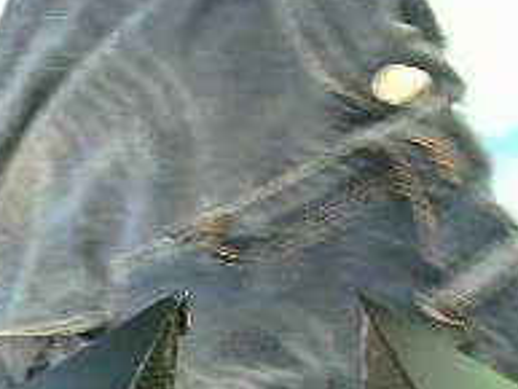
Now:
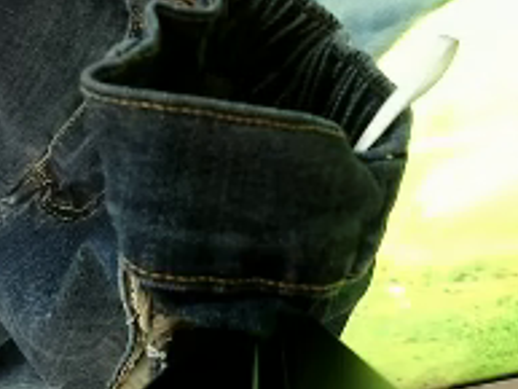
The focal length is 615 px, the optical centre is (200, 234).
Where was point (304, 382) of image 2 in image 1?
on the gripper
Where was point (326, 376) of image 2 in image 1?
on the gripper
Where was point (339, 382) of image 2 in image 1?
on the gripper
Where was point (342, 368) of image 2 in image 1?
on the gripper
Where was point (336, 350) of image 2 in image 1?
on the gripper
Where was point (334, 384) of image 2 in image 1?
on the gripper
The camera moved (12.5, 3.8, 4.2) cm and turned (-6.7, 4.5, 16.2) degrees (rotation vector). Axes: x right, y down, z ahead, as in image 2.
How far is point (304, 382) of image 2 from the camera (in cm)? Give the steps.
Same point in image 1: it moves with the camera, so can't triangulate
Estimated depth ≈ 11.7 cm
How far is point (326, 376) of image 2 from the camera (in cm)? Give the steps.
Same point in image 1: it moves with the camera, so can't triangulate
Estimated depth ≈ 11.6 cm
